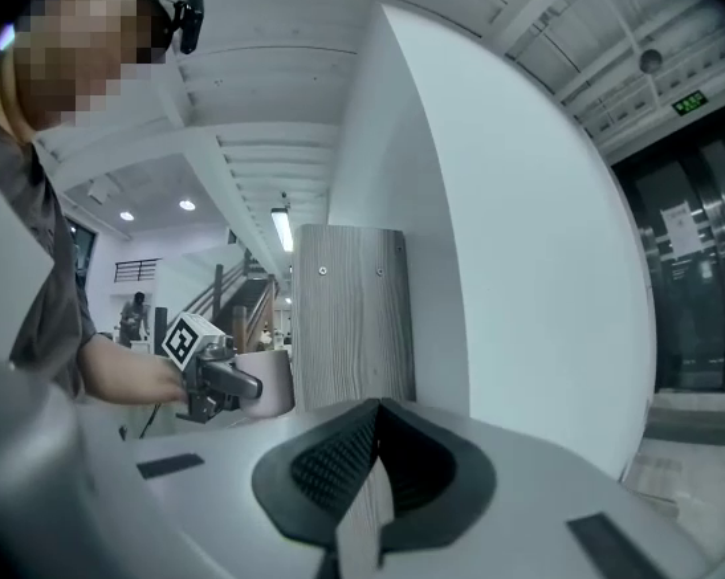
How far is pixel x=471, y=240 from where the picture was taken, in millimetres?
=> 155
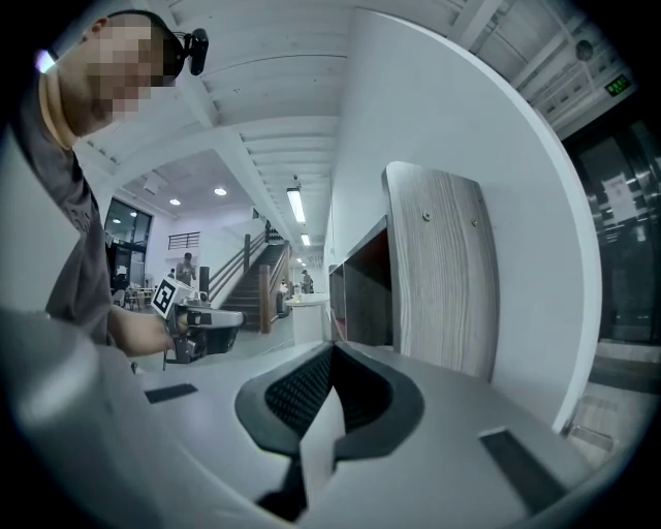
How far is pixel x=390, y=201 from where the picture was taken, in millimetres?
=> 121
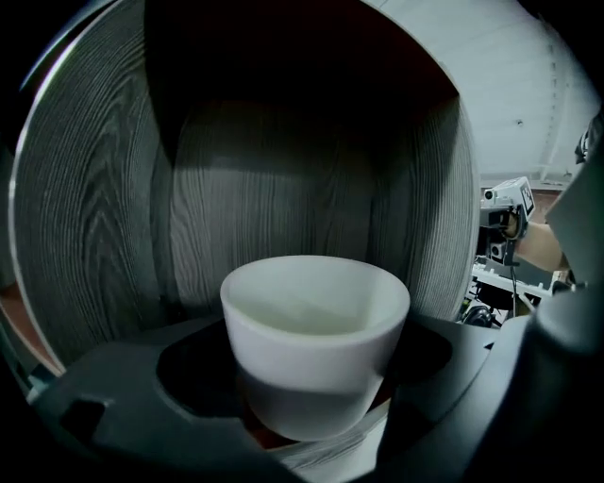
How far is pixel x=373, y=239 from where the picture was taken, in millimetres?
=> 188
